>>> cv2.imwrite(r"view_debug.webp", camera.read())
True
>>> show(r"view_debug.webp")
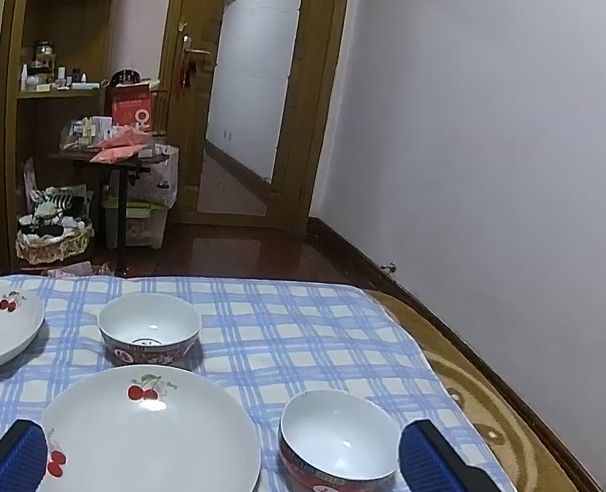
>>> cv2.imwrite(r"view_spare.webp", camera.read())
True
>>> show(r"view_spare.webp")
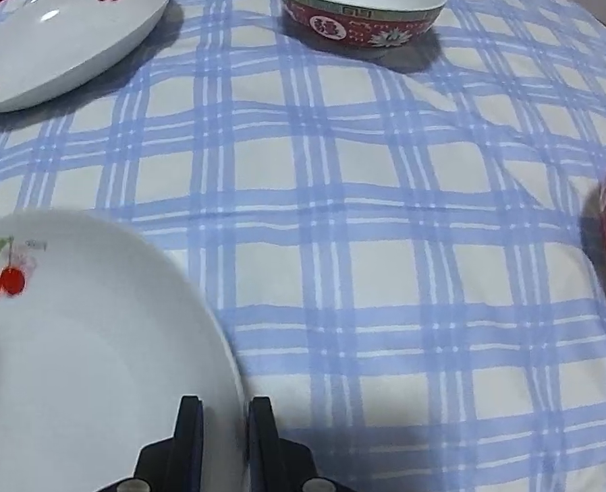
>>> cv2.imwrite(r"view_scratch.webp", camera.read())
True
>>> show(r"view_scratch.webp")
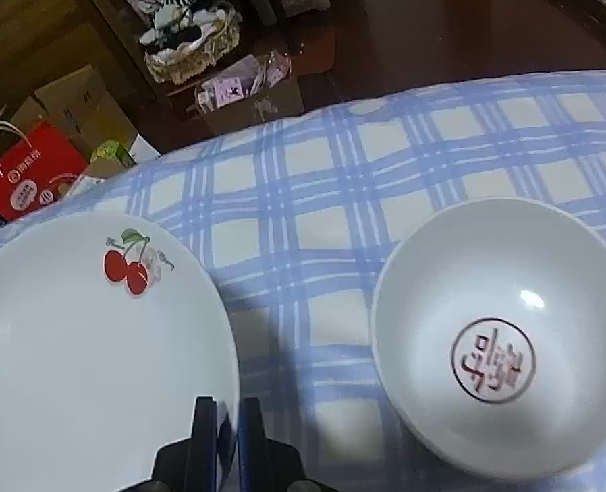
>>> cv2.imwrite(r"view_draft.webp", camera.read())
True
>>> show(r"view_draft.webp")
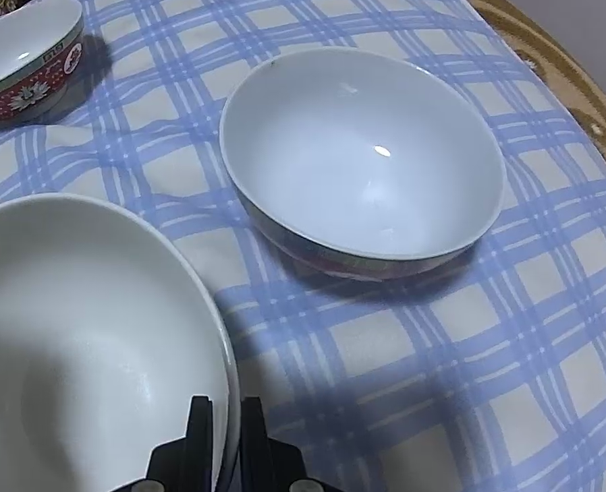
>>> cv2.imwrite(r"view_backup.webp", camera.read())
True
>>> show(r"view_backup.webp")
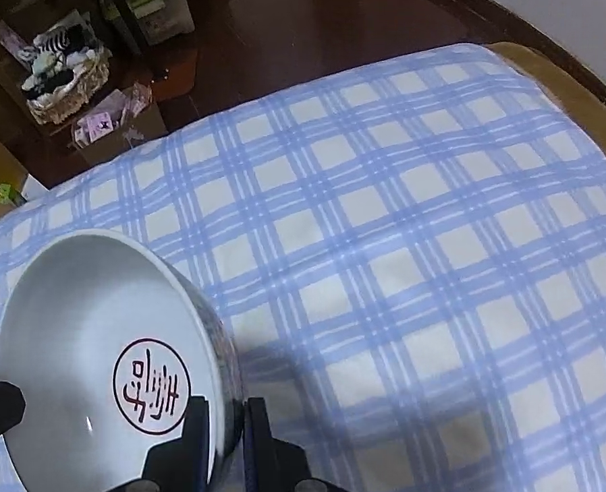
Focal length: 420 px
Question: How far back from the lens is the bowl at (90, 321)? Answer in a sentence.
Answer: I'd estimate 0.153 m.

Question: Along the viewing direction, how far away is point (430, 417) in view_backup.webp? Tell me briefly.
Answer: About 0.218 m.

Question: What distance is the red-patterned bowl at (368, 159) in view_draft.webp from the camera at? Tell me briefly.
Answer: 0.206 m or so.

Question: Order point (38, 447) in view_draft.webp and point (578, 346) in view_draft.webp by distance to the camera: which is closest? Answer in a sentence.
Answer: It looks like point (38, 447) in view_draft.webp is nearer.

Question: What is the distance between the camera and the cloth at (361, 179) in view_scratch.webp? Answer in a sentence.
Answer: The cloth at (361, 179) in view_scratch.webp sits about 0.248 m away.

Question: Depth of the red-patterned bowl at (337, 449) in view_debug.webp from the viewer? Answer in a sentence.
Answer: It's 0.359 m away.

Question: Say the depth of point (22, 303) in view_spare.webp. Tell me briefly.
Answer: Around 0.153 m.

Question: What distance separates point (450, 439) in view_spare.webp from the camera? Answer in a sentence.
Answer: It's roughly 0.150 m from the lens.

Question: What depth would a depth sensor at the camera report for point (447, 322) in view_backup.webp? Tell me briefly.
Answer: Around 0.244 m.

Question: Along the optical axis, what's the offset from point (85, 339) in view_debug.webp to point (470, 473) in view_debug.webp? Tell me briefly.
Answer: Around -0.349 m, I think.

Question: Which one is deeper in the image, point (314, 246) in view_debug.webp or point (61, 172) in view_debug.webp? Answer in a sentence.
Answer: The farther one is point (314, 246) in view_debug.webp.

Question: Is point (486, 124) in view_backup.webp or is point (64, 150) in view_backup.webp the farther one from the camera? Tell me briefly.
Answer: Point (64, 150) in view_backup.webp, by depth.

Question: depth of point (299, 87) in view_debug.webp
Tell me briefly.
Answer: Somewhere near 2.152 m.

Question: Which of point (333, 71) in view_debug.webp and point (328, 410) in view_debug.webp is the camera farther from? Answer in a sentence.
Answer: I'd go with point (333, 71) in view_debug.webp.

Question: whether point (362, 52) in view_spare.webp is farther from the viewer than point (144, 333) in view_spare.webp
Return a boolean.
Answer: true

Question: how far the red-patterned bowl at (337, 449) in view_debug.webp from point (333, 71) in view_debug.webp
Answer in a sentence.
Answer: My estimate is 2.187 m.

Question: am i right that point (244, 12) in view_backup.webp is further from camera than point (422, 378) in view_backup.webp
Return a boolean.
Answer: true

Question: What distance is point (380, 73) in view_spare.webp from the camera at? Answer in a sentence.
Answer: It's about 0.232 m away.

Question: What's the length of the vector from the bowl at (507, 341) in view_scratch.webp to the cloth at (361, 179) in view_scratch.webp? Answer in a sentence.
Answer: They're about 0.125 m apart.

